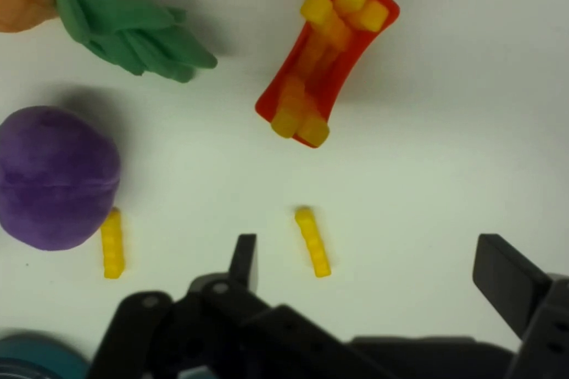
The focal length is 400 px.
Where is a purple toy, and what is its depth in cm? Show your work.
Pixel: (52, 181)
Edge pixels: (49, 106), (64, 249)
Apparent size = √((64 − 49)² + (249 − 106)²) = 144 px
True size ≈ 8.1 cm
Depth = focal length × true size / apparent size = 400 × 8.1 / 144 = 22.5 cm
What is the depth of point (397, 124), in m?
0.255
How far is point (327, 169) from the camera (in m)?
0.268
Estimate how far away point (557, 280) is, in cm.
12.0
